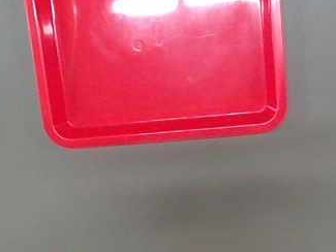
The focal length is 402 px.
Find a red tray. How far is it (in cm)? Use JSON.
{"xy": [155, 35], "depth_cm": 55.1}
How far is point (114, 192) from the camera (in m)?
0.59
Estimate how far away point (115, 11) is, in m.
0.55
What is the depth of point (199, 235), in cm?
59.4
